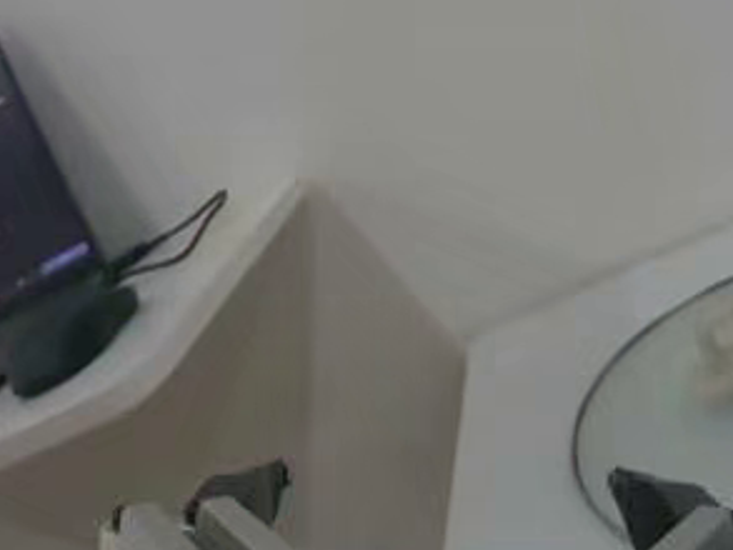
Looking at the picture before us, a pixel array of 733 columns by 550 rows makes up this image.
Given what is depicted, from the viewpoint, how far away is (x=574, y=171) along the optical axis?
0.666 metres

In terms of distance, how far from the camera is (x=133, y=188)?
0.742 meters

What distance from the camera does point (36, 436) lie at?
0.443m

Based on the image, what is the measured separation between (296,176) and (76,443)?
393 millimetres

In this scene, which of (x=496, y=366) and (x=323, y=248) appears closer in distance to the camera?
(x=496, y=366)

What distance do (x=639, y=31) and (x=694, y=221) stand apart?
0.163m

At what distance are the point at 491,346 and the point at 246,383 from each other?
251mm

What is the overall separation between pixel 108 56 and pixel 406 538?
0.546 meters

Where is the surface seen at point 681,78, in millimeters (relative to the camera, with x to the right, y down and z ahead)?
(244, -152, 621)

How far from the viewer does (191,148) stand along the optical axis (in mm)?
716

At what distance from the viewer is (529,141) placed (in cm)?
66.3

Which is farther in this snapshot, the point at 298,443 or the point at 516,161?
the point at 298,443

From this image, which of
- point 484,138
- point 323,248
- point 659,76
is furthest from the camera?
point 323,248

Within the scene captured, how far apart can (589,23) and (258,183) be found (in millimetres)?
302

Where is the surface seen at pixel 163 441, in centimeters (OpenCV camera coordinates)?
(-20.6, 17.0, 85.5)

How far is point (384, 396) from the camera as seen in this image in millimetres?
790

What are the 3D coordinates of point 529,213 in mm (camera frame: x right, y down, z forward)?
(138, -52, 688)

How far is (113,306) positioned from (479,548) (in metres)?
0.269

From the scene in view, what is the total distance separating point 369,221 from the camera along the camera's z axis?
2.348 ft

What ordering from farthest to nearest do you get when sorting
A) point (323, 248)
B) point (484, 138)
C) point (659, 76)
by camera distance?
point (323, 248), point (484, 138), point (659, 76)

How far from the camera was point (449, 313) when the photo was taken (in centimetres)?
74.0

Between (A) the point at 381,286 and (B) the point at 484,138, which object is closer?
(B) the point at 484,138

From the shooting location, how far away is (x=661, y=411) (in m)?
0.491
